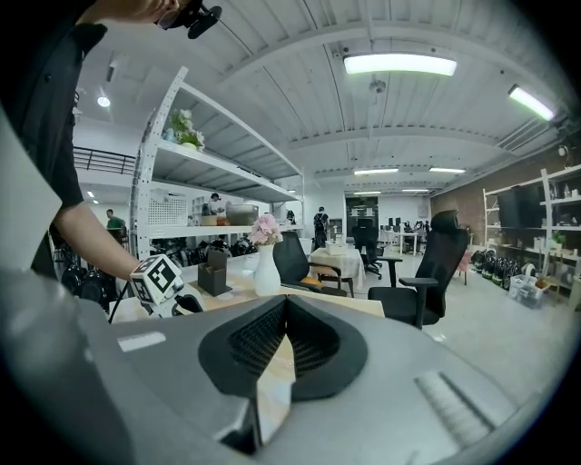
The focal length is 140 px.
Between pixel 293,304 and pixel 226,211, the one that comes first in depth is pixel 293,304.
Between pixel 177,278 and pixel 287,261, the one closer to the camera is pixel 177,278.
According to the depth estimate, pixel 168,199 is 75.8 cm from the camera.
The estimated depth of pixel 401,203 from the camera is 399.2 cm.
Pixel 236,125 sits 93.0 cm from the camera.
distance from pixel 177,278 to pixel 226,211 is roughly 139.9 cm
